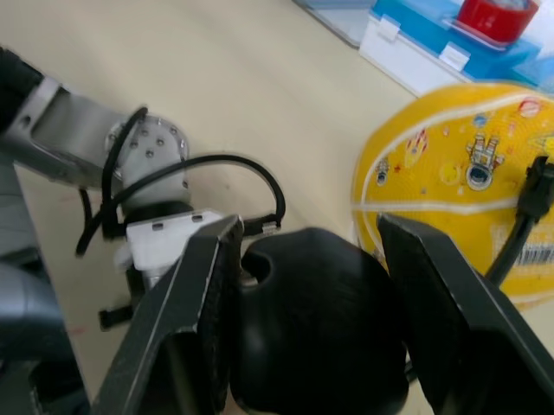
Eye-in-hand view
Query: point 453,201 or the black handle at 315,328 nearer to camera
Result: the black handle at 315,328
Query: The ball at 451,181 and point 263,84: which of them is farther from the lens?
Result: point 263,84
Query: Which one is more distant from the lens: point 523,21 or point 360,295?
Result: point 523,21
Query: How far is point 281,202 from me, looking through this camera? Roughly is fine. Don't use digits.
Result: twenty-one centimetres
Query: Figure out whether point 470,190 or point 260,349 is nearer the camera.
Result: point 260,349
Query: Kindly provide the distance between point 360,295 and point 453,201. Roughly is fine. Don't use digits.
Result: sixteen centimetres
Query: What is the Euclidean distance between the ball at 451,181 and the black handle at 315,328? Roughly is fine. Don't use digits.
Result: eighteen centimetres
